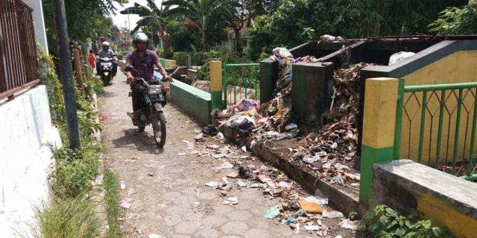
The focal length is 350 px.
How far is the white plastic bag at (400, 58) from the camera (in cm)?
425.4
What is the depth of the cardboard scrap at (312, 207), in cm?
341.2
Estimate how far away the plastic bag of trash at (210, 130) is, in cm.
636.7
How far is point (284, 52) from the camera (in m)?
6.137
